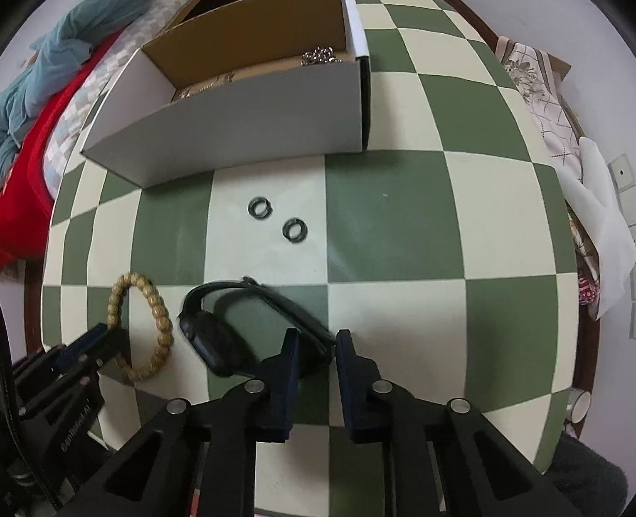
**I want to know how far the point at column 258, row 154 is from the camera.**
14.9 centimeters

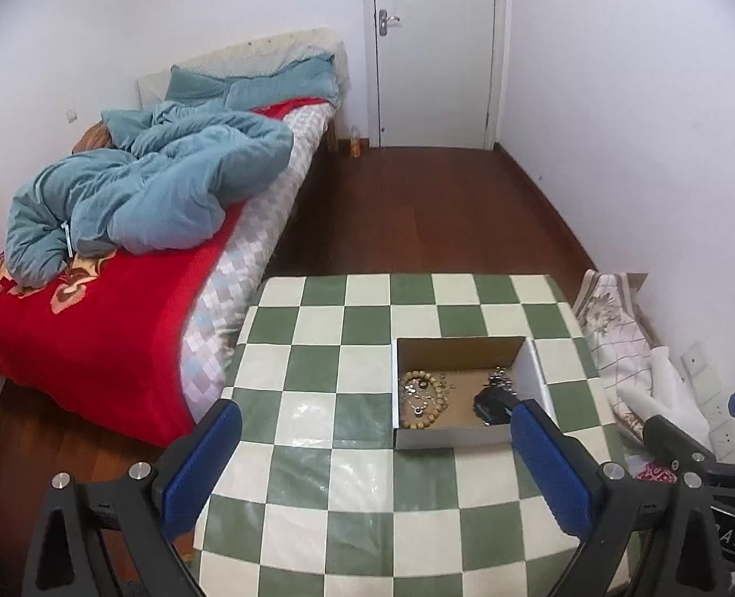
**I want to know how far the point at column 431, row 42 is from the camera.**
167.6 centimeters

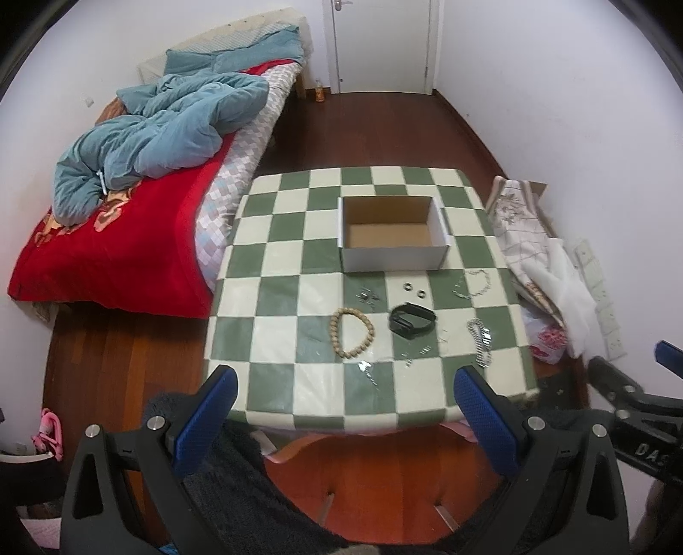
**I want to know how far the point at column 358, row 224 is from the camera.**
53.2 centimeters

